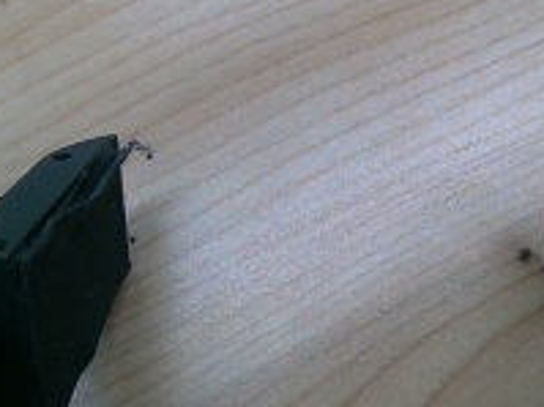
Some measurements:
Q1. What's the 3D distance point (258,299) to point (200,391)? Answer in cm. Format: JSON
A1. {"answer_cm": 1.8}

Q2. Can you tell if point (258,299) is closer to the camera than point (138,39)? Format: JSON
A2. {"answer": true}

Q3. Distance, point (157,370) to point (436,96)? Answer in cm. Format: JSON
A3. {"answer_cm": 7.4}

